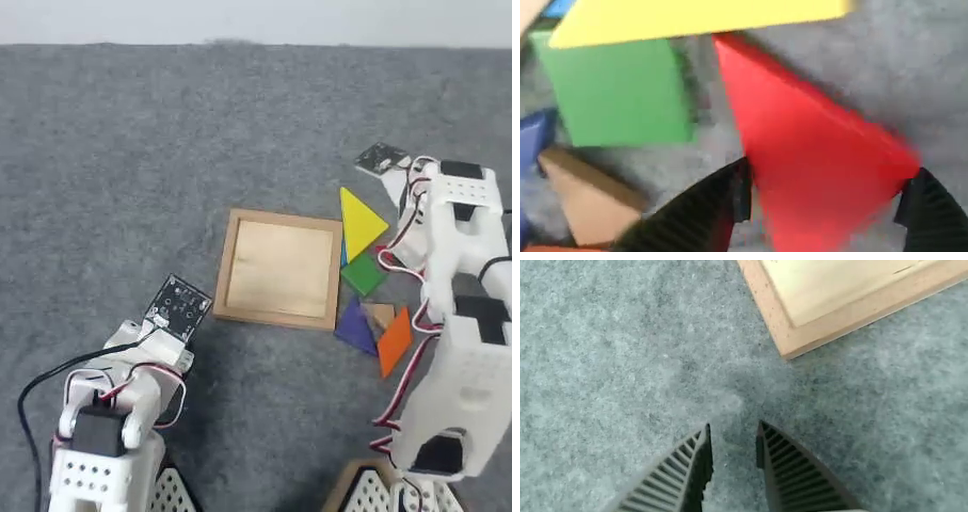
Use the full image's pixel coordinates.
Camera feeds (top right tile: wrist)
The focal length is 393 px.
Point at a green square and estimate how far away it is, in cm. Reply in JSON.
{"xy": [615, 92], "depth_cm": 10.7}
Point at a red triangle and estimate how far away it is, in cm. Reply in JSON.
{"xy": [815, 152], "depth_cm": 10.9}
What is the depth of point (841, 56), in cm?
10.5
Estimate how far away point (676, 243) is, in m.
0.09
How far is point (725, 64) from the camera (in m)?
0.10
